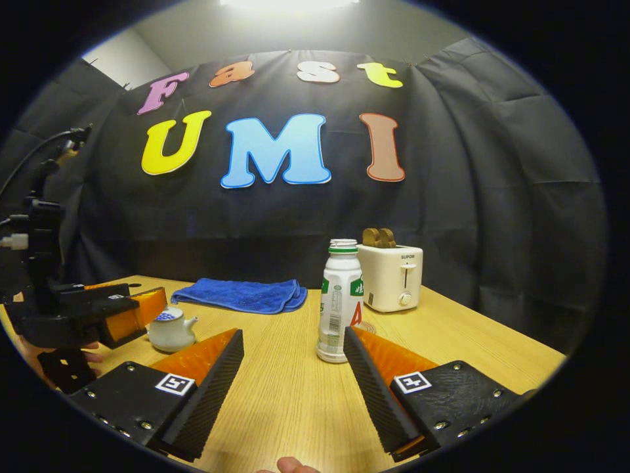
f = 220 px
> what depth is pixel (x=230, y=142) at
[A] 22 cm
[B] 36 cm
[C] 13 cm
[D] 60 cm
D
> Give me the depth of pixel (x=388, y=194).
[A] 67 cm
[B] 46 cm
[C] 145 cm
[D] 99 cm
A
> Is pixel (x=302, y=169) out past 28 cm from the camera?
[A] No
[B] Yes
B
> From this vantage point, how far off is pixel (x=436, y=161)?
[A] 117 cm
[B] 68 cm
B
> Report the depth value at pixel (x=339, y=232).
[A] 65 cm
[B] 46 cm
A
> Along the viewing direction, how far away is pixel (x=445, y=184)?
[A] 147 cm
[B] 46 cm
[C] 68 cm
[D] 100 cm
C
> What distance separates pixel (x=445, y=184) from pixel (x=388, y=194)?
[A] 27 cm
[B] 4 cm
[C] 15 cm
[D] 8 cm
A
